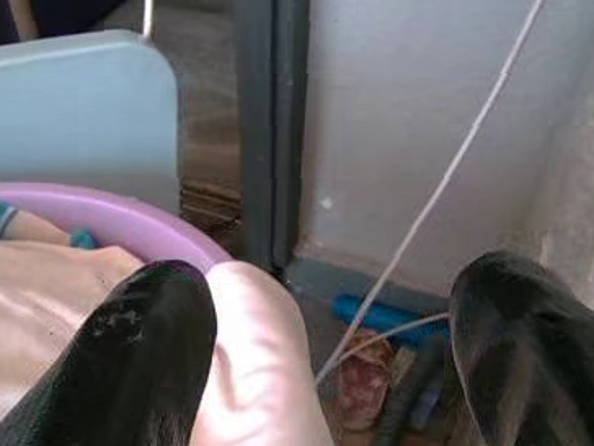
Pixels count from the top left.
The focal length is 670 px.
Along the viewing direction, how far away is point x=230, y=414? (Unit: cm) A rough figure will do. Spell it out.
Twenty-eight centimetres.
Along the viewing direction, how far away is point x=4, y=392? (Unit: cm) A rough figure will do. Spell it out.
Twenty-seven centimetres.
What is the distance between the camera and point x=485, y=420? (Unit: cm) A rough figure will do. Spell it out.
Nine centimetres.
From the camera's point of view, which is nearer: point x=434, y=80 or point x=154, y=242?
Point x=154, y=242.
Need depth of point x=283, y=120 from the camera. (Unit: cm) A rough figure will do. Spell it out.
Eighty-seven centimetres.
How far away does point x=527, y=265 sit from the point where this was shot? (Unit: cm) A rough figure will do. Spell it out.
Ten centimetres.
